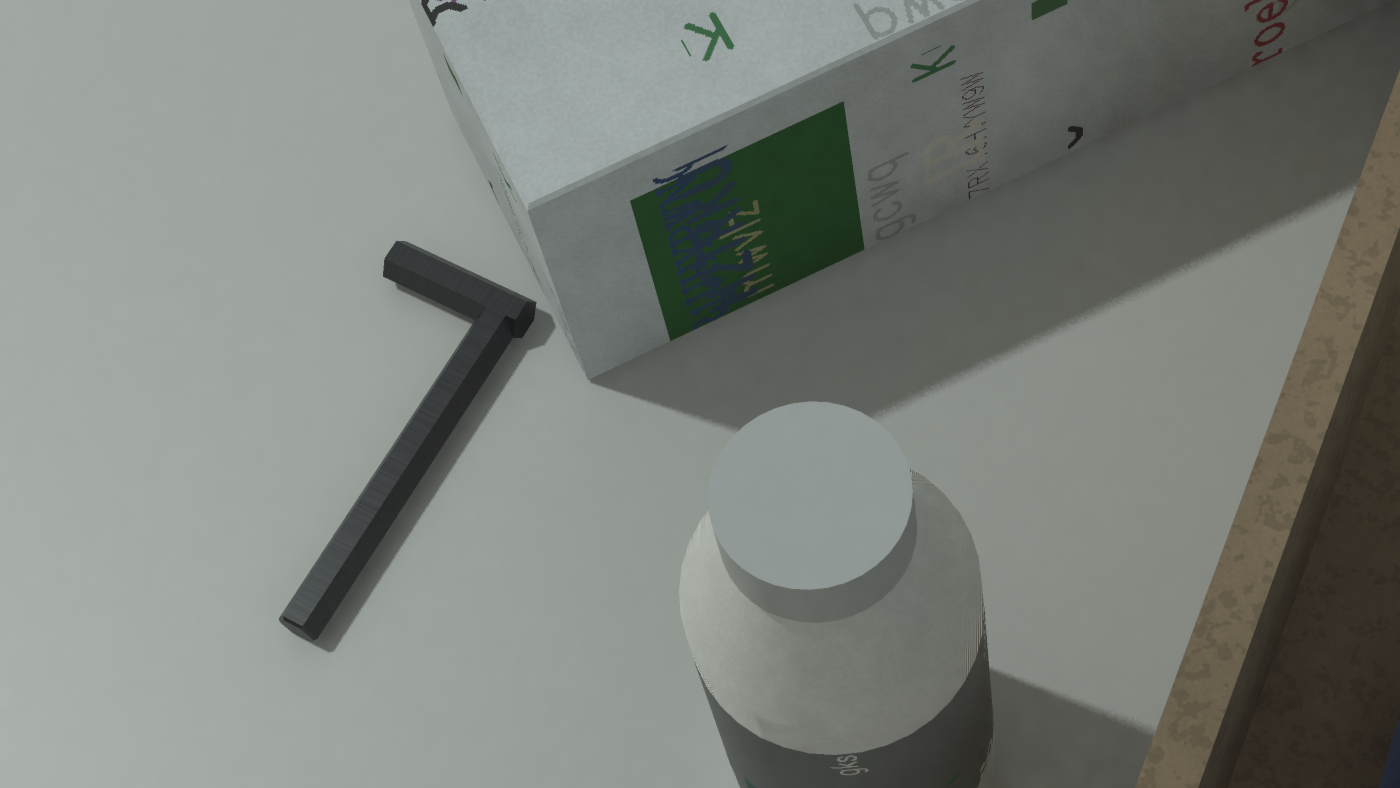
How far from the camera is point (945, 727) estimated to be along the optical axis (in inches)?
17.46

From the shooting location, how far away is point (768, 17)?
49.8 cm

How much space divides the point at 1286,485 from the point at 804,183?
0.12 metres

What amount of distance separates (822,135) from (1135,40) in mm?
68

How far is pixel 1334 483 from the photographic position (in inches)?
20.14

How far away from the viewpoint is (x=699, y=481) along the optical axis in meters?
0.54

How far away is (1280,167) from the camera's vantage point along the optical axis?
21.65 inches

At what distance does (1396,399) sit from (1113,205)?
69mm

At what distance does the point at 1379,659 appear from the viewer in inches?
19.68

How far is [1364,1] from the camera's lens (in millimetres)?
558

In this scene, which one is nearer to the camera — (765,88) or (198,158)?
(765,88)

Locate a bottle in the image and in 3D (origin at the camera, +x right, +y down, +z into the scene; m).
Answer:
[837, 611], at (0.020, 0.032, 0.405)

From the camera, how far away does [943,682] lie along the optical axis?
427 mm

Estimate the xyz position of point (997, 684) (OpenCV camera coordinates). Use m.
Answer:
(0.055, 0.054, 0.510)

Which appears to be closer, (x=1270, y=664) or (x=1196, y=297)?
(x=1270, y=664)

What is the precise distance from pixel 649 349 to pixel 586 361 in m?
0.01

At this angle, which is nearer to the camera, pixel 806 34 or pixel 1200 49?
pixel 806 34

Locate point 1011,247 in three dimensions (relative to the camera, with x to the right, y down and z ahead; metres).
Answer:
(0.062, -0.029, 0.549)
